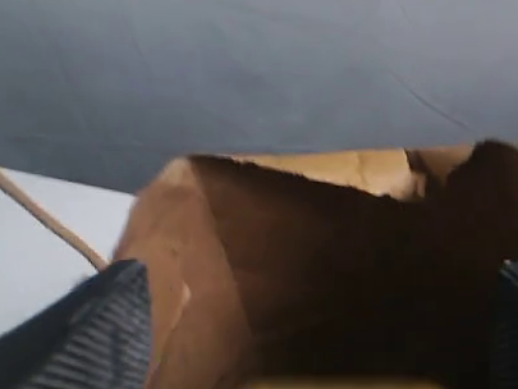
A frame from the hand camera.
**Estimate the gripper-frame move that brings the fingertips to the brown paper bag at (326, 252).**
right 0.3 inches, down 2.9 inches, forward 6.7 inches

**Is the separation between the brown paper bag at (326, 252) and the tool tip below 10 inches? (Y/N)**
Y

